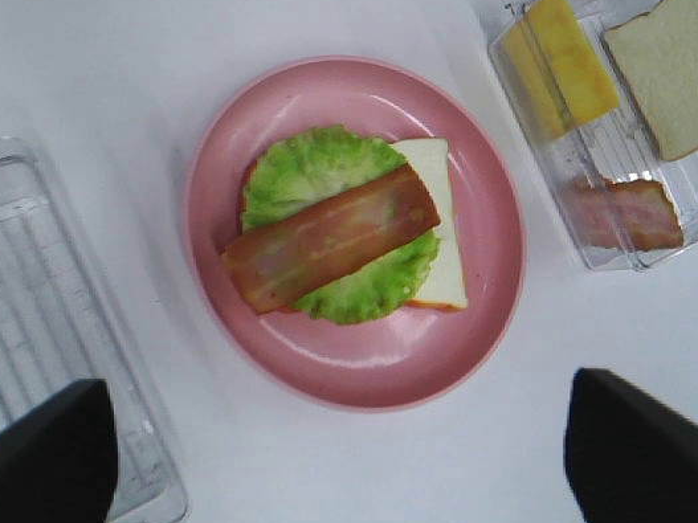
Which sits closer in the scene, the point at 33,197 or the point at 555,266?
the point at 33,197

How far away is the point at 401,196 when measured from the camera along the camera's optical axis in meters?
0.380

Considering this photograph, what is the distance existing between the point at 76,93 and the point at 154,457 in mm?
203

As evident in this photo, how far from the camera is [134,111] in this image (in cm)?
37.0

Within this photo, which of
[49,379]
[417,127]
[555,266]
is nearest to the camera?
[49,379]

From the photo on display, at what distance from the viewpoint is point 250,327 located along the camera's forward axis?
367 mm

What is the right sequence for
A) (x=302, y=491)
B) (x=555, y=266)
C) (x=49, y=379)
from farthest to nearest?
(x=555, y=266)
(x=302, y=491)
(x=49, y=379)

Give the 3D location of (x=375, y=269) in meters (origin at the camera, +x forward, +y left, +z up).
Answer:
(0.376, -0.015, -0.005)

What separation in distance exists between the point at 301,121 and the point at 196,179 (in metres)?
0.079

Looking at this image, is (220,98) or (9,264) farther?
(220,98)

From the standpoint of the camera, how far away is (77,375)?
34.0 cm

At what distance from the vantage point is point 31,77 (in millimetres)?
354

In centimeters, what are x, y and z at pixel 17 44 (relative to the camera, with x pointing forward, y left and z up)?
(35.4, 18.0, 11.8)

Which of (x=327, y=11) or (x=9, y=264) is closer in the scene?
(x=9, y=264)

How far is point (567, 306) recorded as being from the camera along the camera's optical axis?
45.1cm

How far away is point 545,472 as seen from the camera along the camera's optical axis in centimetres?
42.4

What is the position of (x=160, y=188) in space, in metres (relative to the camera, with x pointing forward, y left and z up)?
(0.369, 0.107, 0.041)

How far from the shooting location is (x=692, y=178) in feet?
1.654

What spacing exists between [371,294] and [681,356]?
25.3 centimetres

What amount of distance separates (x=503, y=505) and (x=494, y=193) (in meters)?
0.193

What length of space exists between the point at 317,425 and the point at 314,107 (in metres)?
0.190

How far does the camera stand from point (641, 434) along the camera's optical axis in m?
0.097

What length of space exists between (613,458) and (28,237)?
31.9cm
